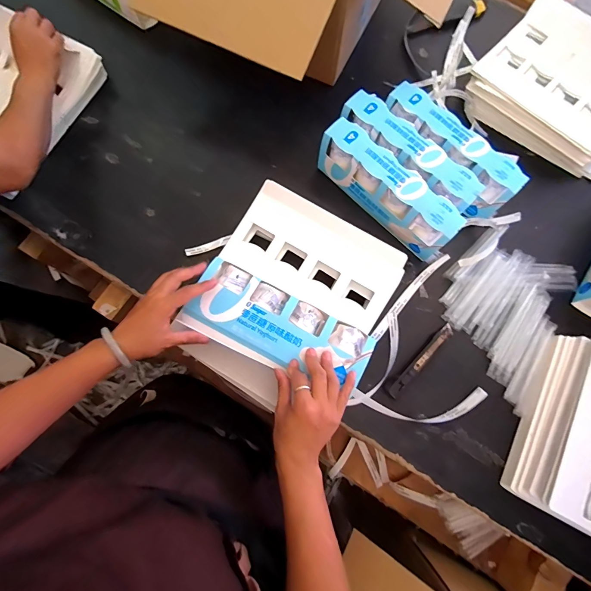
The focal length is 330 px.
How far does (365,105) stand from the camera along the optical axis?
55.3 cm

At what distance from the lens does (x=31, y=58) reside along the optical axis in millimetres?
518

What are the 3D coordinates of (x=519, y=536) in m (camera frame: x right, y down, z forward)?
(0.350, 0.377, 0.509)

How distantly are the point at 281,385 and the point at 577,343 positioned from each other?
1.610 ft

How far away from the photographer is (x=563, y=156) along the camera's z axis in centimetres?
61.6

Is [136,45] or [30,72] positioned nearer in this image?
[30,72]

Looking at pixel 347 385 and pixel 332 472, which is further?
pixel 332 472

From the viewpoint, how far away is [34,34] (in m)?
0.521

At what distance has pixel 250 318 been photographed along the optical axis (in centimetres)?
46.7

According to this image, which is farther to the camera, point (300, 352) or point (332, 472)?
point (332, 472)

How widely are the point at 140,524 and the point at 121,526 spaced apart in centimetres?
1.5

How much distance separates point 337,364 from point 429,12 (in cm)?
56.7

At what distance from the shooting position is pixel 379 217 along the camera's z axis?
0.589 m

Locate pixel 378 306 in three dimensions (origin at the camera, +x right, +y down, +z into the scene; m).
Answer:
(0.139, 0.018, 0.543)

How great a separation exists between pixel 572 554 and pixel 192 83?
106.7 cm

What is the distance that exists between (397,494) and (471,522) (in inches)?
5.55

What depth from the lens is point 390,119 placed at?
0.547m

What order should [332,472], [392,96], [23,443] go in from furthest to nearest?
[332,472] → [392,96] → [23,443]

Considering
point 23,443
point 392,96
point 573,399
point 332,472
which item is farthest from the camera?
point 332,472

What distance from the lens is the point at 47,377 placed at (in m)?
0.386

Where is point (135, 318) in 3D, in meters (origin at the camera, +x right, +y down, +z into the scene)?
(-0.207, 0.030, 0.420)

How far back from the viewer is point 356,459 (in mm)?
648

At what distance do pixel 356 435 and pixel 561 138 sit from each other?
654 millimetres
